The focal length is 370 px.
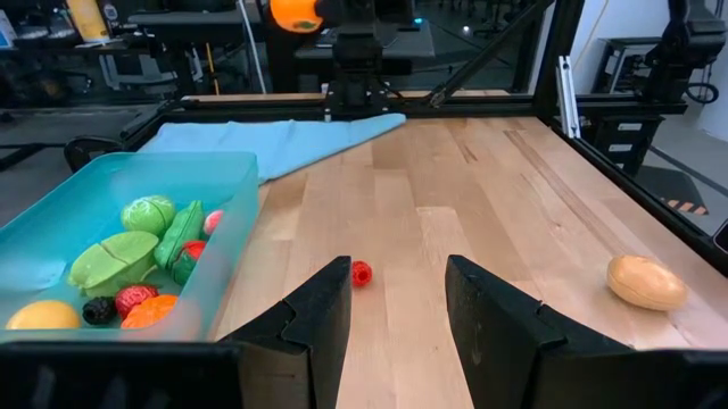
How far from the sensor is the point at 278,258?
14.65 inches

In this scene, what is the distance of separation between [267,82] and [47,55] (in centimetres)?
134.6

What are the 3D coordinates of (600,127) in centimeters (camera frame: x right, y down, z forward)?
(45.9, -15.9, 72.0)

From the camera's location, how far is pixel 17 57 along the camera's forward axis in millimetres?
1618

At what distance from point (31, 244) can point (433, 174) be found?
0.451 m

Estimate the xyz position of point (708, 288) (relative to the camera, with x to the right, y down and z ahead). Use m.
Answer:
(0.317, 0.074, 0.340)

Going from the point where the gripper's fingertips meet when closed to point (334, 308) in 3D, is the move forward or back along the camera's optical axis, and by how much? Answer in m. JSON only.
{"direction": "back", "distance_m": 0.033}

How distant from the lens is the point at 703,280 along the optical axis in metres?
0.350

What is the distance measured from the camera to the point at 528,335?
0.201 feet

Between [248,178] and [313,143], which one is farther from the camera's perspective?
[313,143]

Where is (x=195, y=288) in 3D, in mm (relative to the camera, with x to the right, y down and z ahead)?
(-123, 57, 261)

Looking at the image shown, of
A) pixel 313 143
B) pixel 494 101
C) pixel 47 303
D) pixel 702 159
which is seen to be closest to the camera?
pixel 47 303

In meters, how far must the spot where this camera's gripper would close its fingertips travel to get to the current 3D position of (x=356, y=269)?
0.230

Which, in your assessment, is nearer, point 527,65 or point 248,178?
point 248,178

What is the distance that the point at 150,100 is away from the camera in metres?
2.945

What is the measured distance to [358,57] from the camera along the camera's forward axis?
63.3cm

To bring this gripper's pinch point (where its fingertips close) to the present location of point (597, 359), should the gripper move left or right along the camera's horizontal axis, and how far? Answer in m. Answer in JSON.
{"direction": "right", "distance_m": 0.018}

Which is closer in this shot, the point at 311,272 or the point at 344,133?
the point at 311,272

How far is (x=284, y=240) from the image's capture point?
397 millimetres

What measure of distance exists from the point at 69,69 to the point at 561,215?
13.112 ft

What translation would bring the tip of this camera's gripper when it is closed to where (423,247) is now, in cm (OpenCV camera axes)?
(4.9, 2.2, 27.9)

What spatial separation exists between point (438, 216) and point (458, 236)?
0.136 feet

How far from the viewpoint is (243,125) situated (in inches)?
26.26

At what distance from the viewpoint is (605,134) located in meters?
0.728

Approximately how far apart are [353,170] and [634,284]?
353 millimetres

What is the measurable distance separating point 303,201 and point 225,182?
9.5 cm

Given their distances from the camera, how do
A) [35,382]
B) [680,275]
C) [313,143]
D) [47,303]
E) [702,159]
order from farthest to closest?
[702,159] > [313,143] > [680,275] > [47,303] > [35,382]
